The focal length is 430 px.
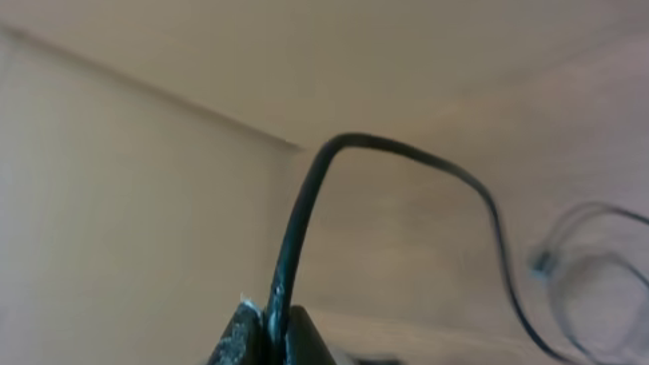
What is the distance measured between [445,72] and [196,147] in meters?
0.567

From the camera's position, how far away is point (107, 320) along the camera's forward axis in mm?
793

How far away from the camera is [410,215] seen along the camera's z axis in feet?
2.448

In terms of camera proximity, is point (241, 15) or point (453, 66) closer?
point (241, 15)

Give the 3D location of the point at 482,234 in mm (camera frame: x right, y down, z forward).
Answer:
(220, 72, 635)

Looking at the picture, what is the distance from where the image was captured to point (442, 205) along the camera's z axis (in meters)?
0.701

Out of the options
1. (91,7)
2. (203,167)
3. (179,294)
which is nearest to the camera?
(91,7)

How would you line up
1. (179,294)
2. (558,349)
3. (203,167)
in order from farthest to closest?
1. (203,167)
2. (179,294)
3. (558,349)

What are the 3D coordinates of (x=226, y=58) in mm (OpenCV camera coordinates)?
(-170, -215, 728)

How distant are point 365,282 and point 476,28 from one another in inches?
17.69

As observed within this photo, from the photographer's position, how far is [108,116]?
84.9 cm

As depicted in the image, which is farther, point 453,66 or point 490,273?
point 453,66

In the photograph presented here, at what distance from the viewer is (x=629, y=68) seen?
1.782 feet

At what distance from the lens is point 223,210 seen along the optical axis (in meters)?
1.001

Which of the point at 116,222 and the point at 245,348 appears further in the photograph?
the point at 116,222

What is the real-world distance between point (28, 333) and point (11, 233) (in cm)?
17.6

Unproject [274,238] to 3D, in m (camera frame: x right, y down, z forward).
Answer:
(-0.123, 0.135, 1.048)

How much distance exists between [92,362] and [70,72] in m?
0.558

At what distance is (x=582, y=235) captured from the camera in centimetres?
53.8

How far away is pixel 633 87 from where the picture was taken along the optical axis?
21.06 inches

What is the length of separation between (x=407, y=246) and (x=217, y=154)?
510mm

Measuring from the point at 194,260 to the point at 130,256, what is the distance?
139 millimetres

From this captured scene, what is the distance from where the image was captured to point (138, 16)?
650 mm
